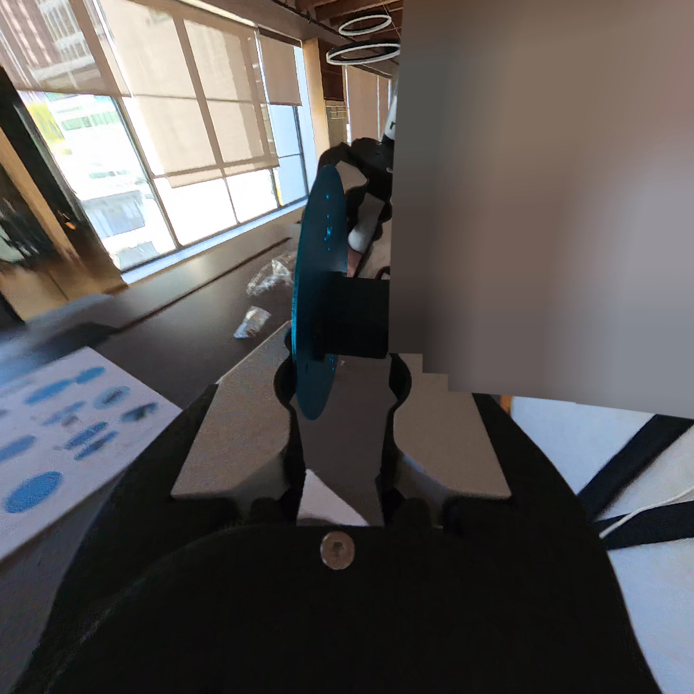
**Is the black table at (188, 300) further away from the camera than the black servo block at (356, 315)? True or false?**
true

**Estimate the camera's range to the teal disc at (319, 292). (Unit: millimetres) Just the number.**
118

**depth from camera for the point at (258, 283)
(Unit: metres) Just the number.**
0.599

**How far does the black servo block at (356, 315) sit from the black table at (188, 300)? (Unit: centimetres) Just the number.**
56.4

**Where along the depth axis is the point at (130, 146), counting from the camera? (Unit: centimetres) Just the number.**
319.0

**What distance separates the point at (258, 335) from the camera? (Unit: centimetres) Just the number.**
45.2

